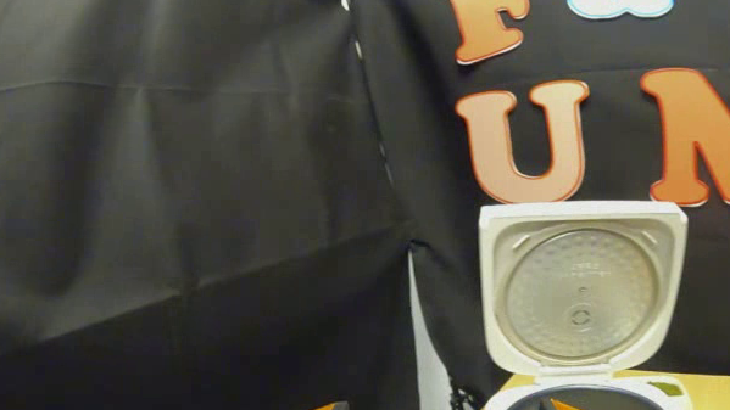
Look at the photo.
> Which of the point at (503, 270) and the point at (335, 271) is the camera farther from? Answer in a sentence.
The point at (335, 271) is the farther one.
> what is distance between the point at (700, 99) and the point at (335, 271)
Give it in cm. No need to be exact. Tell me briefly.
~88 cm
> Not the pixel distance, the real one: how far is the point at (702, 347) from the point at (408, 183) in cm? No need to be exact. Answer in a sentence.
They're about 88 cm apart.
